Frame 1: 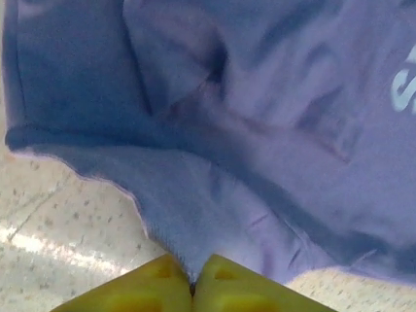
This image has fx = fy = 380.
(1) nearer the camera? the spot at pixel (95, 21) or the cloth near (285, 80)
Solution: The spot at pixel (95, 21).
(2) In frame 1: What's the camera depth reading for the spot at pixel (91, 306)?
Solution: 67 mm.
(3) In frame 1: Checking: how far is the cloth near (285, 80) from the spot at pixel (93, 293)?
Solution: 166 mm.
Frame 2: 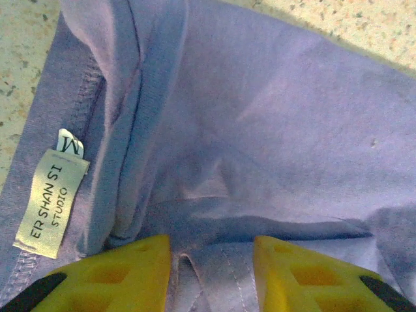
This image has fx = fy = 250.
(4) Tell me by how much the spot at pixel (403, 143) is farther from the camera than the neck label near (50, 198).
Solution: 31 mm.
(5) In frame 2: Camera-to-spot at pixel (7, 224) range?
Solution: 94 mm.
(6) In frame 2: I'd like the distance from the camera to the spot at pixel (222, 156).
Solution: 103 mm.
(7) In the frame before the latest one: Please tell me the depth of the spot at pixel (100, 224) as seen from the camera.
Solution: 207 mm.
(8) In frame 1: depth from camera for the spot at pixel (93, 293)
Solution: 71 mm.
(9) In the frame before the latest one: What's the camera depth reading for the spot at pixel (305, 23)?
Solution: 202 mm.
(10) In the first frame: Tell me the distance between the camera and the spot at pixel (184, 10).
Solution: 181 mm.
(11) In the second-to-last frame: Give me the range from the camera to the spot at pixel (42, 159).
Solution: 187 mm.
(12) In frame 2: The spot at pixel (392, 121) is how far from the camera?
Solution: 125 mm.
